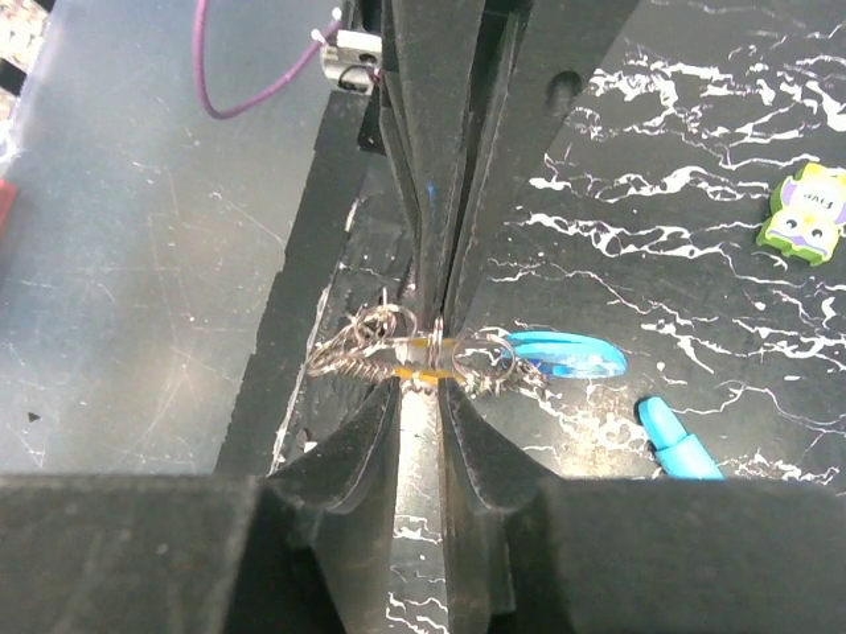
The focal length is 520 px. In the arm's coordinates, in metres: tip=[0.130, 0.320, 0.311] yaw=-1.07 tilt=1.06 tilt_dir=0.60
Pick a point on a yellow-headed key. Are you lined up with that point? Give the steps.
Yellow-headed key: at (430, 354)
Going straight down, the gripper lands at: (482, 411)
Gap right in the picture: about 0.000 m
Gap up in the picture: about 0.013 m
Picture right, in the arm's axes = (cos(yaw), sin(yaw)) = (cos(-1.07), sin(-1.07)) = (0.480, -0.877)
Picture up, in the arm's axes = (-sin(yaw), cos(yaw)) = (0.877, 0.480)
Move = gap right * picture right + gap up * picture up = 0.000 * (0.480, -0.877) + 0.013 * (0.877, 0.480) = (0.011, 0.006) m
Goal = tip + move = (0.130, 0.320) + (0.011, 0.006) = (0.141, 0.326) m
Distance to move = sqrt(0.011^2 + 0.006^2) = 0.013 m
Lined up (within 0.02 m)? 0.013 < 0.02, so yes
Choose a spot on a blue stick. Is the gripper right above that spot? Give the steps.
Blue stick: at (681, 443)
Going straight down, the gripper lands at: (482, 411)
Gap right in the picture: about 0.146 m
Gap up in the picture: about -0.024 m
Picture right, in the arm's axes = (cos(yaw), sin(yaw)) = (cos(-1.07), sin(-1.07)) = (0.480, -0.877)
Picture up, in the arm's axes = (-sin(yaw), cos(yaw)) = (0.877, 0.480)
Move = gap right * picture right + gap up * picture up = 0.146 * (0.480, -0.877) + (-0.024) * (0.877, 0.480) = (0.049, -0.140) m
Goal = tip + move = (0.130, 0.320) + (0.049, -0.140) = (0.179, 0.180) m
Distance to move = sqrt(0.049^2 + (-0.140)^2) = 0.148 m
Lined up (within 0.02 m)? 0.148 >= 0.02, so no
